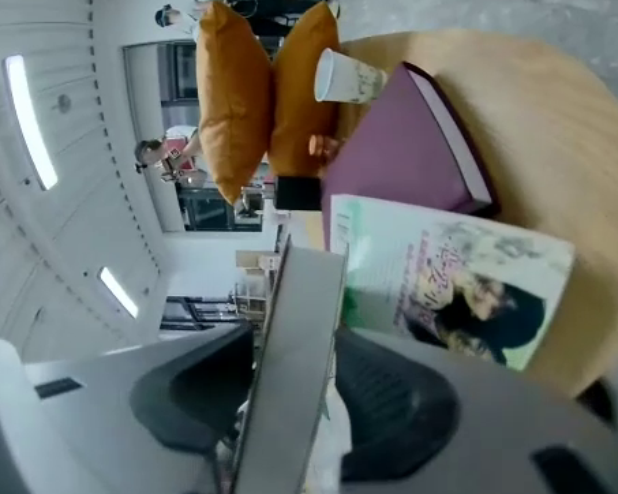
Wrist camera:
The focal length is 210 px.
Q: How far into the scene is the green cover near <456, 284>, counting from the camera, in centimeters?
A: About 11 centimeters.
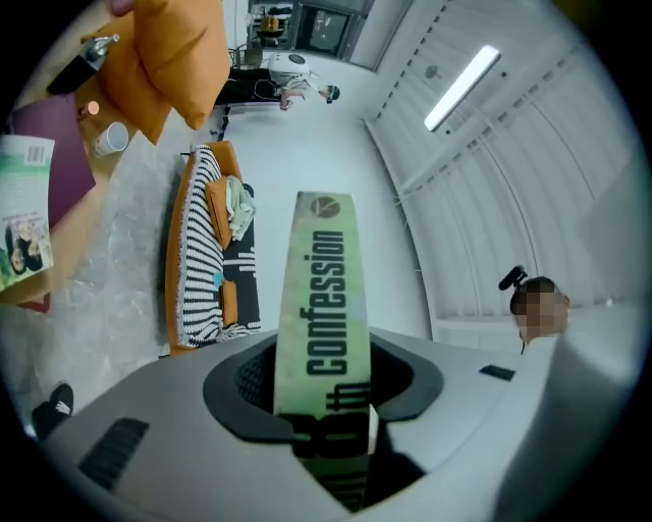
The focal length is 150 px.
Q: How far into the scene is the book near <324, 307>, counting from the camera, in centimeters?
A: About 9 centimeters.
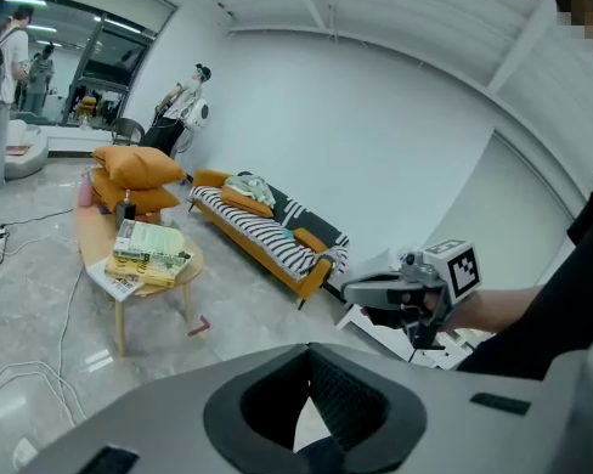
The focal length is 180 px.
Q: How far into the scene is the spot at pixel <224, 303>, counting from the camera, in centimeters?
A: About 120 centimeters.
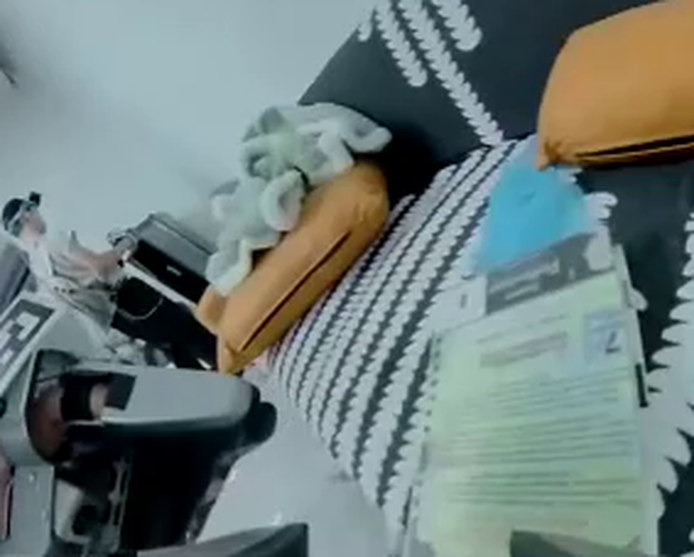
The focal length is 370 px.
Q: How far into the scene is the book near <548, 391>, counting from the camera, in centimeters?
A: About 24 centimeters.
